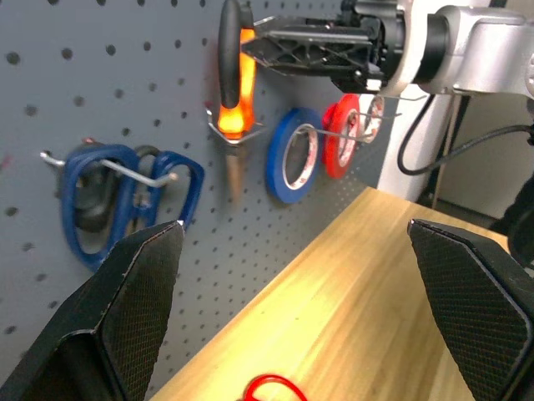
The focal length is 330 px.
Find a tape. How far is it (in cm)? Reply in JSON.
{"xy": [299, 121], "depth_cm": 36.8}
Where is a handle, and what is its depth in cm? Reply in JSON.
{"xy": [168, 160], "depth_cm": 22.3}
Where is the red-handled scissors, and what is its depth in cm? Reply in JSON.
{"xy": [264, 379], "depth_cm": 35.0}
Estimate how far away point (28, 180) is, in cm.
18.4
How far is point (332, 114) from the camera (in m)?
0.435
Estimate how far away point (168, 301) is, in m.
0.090
